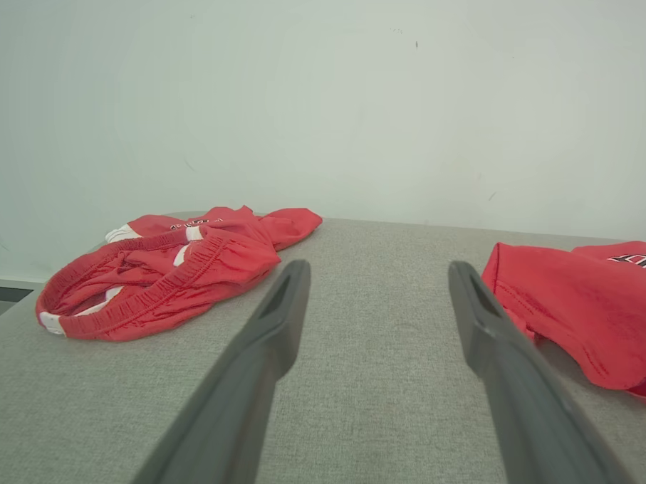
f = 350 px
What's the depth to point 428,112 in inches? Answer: around 24.0 inches
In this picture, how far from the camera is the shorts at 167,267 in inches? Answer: around 13.0 inches
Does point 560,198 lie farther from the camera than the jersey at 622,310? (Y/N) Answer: Y
